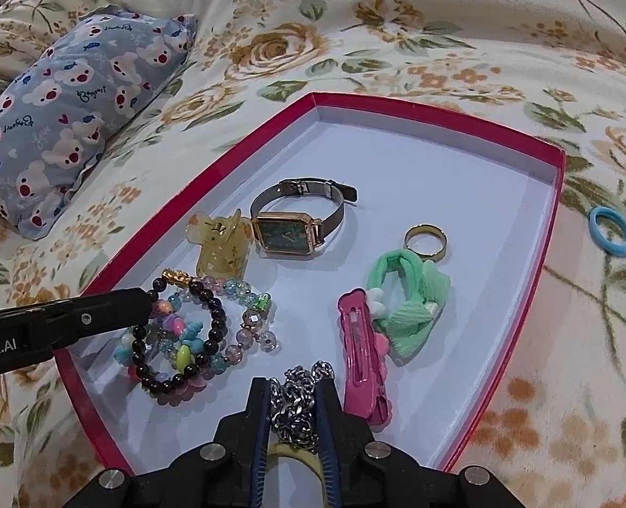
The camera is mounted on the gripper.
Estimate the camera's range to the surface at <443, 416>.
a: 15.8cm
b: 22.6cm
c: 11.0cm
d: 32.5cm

c

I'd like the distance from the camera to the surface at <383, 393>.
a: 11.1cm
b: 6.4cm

a

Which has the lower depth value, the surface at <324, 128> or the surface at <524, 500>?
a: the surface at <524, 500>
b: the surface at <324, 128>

a

